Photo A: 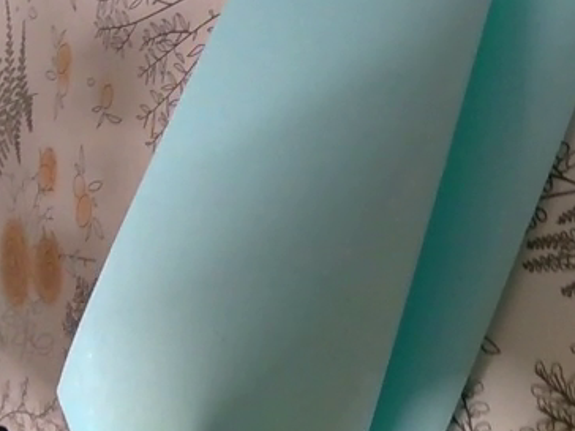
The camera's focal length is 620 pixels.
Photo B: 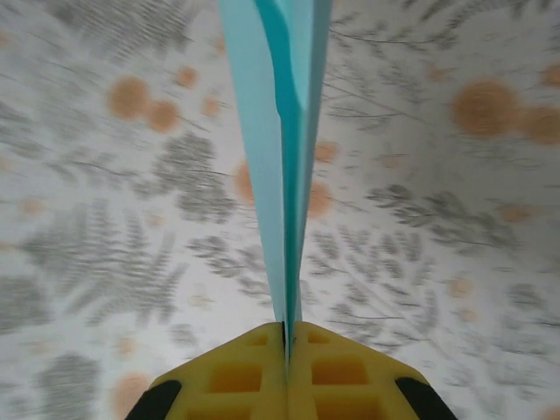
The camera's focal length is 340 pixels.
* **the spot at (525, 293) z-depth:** 0.22 m.
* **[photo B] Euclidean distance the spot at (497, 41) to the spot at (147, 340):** 0.35 m.
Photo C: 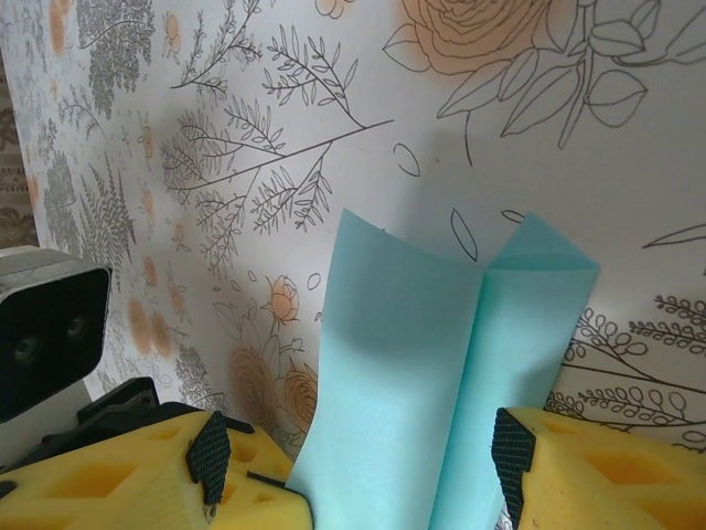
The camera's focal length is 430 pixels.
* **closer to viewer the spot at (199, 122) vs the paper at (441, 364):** The paper at (441, 364).
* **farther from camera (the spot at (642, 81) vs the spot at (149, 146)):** The spot at (149, 146).
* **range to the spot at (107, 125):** 0.28 m.
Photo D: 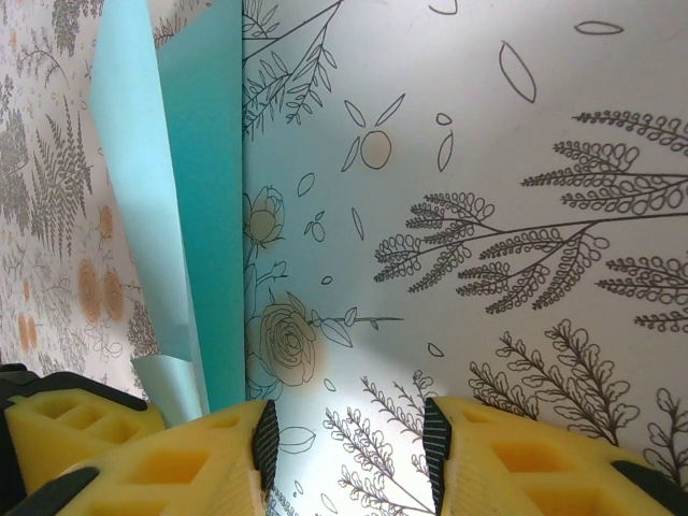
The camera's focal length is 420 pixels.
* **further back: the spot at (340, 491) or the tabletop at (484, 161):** The spot at (340, 491).
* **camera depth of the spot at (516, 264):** 0.08 m.
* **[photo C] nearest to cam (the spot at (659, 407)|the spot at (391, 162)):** The spot at (659, 407).
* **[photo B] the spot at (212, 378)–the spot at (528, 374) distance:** 0.24 m.
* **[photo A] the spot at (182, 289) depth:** 0.10 m.
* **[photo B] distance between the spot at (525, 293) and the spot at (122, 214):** 0.31 m.
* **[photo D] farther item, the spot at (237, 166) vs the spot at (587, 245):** The spot at (237, 166).
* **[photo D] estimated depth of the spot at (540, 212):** 0.08 m.
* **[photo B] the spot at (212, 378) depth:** 0.07 m.
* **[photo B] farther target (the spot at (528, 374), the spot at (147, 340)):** The spot at (147, 340).
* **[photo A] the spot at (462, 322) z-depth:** 0.10 m.
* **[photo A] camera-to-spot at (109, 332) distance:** 0.10 m.
